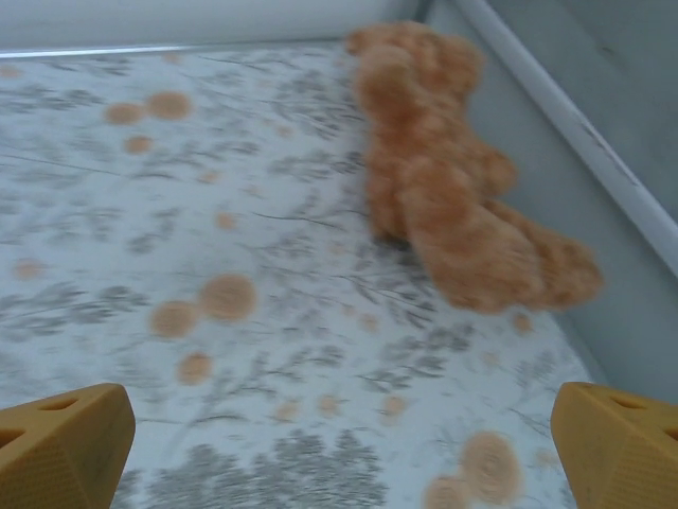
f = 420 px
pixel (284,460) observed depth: 0.263 metres
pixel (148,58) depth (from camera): 0.412 metres
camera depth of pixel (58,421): 0.074 metres
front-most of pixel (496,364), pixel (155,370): pixel (155,370)
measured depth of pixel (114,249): 0.307 metres
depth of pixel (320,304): 0.321 metres
